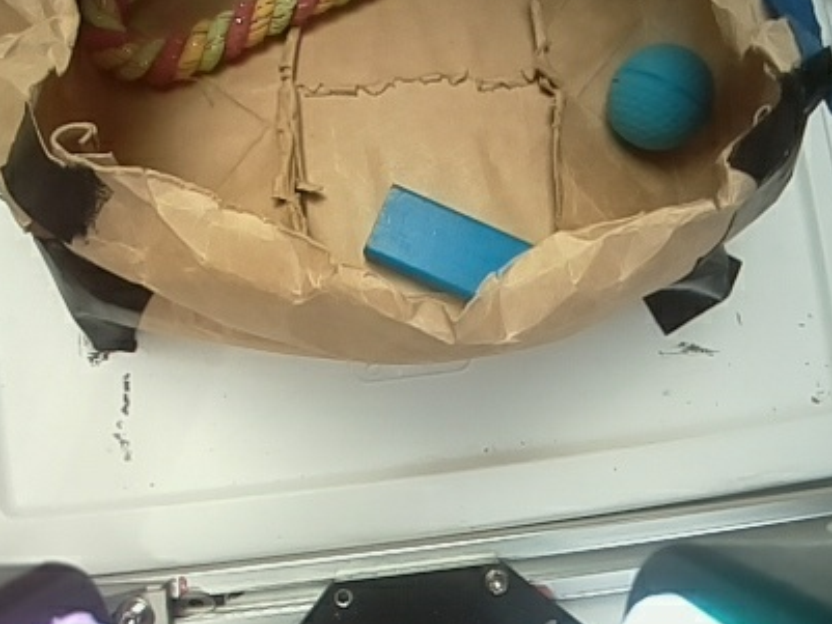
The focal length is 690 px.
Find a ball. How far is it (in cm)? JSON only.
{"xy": [660, 92], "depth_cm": 25.2}
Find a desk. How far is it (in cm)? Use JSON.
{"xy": [399, 450], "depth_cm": 28.0}
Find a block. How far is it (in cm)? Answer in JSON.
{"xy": [442, 245], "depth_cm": 27.0}
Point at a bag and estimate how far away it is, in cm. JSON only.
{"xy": [7, 36], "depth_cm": 19.1}
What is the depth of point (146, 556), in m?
0.281
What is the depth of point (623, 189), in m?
0.277
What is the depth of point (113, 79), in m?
0.292
